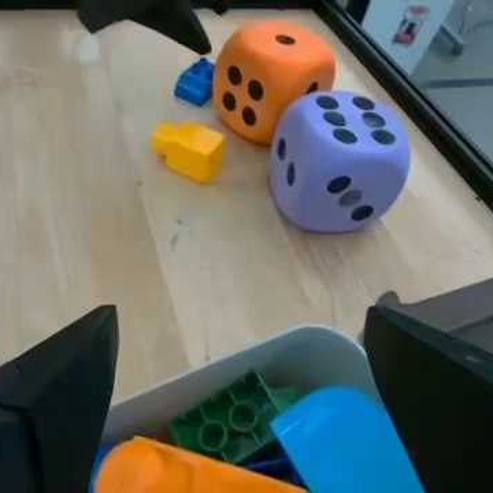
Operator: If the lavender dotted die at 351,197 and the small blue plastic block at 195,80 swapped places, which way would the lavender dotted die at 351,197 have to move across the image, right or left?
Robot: Left.
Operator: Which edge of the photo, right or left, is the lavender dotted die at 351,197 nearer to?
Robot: Right.
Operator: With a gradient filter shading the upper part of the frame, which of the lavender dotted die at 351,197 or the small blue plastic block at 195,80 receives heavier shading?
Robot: The small blue plastic block.
